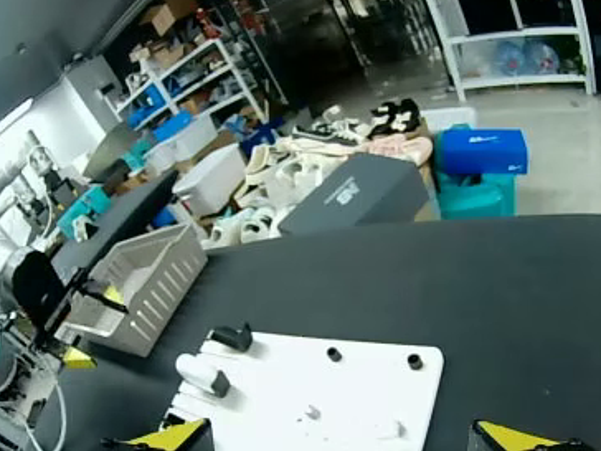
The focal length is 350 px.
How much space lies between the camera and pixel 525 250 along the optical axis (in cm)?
30.9

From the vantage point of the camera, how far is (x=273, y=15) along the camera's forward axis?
11.947ft

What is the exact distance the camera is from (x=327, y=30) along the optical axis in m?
4.067

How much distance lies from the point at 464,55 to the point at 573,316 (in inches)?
120.37

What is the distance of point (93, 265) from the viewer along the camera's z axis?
1219mm

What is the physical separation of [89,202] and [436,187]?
194.6 cm

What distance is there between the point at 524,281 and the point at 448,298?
7.9cm

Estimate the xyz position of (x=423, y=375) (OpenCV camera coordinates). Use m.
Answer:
(0.100, 0.121, 0.253)

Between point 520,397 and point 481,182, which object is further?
point 481,182

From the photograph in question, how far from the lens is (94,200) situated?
1.934m

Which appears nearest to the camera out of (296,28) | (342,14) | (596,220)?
(596,220)

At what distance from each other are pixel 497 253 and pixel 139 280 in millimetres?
717

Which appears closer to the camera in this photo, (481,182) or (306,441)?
(306,441)

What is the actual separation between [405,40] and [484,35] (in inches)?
62.22

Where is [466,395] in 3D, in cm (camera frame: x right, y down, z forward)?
(13.0, 13.0, 22.6)

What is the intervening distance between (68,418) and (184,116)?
8.627ft

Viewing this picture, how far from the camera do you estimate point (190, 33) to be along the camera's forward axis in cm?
317.1

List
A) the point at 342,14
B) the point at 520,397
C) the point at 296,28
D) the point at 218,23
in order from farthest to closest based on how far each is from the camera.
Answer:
the point at 296,28, the point at 342,14, the point at 218,23, the point at 520,397

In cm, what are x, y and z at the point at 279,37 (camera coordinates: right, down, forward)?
(-30.0, -225.7, 371.6)

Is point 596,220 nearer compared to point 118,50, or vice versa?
point 596,220

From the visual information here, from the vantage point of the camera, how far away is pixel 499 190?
1.083m

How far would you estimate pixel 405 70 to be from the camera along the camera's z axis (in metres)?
3.790

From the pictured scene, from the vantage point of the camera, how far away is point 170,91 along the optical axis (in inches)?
155.90
